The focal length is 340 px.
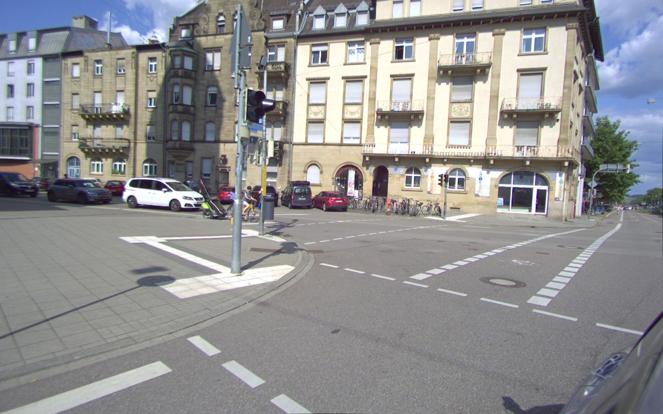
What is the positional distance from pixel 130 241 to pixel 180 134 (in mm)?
29977

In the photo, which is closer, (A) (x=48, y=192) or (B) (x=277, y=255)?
(B) (x=277, y=255)

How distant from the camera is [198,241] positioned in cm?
921

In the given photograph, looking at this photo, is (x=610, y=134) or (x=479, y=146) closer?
(x=479, y=146)

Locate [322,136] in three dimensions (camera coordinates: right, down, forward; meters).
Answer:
(-0.43, -6.07, 32.25)

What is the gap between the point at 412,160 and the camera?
29699 millimetres

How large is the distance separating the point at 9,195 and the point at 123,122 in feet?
58.2

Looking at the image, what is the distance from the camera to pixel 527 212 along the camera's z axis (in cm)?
2721

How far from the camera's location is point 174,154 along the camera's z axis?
118ft

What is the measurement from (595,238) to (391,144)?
1835cm

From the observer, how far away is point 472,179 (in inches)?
1116

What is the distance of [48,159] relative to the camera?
42.2 m

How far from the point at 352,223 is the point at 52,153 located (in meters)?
44.2

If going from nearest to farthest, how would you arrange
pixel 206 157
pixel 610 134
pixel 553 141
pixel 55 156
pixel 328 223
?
pixel 328 223 → pixel 553 141 → pixel 206 157 → pixel 55 156 → pixel 610 134

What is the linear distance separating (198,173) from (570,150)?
33.3 m

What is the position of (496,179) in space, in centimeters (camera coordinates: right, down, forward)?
(1371, -184, 2782)

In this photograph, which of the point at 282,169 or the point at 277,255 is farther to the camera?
the point at 282,169

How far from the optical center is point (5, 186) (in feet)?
74.4

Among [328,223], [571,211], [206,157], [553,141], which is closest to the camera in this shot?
[328,223]

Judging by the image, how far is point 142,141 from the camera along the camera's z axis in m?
38.0

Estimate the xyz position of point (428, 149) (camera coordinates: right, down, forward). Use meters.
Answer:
(8.40, -4.30, 28.40)

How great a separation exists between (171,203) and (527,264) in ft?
55.0

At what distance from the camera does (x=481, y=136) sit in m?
28.1
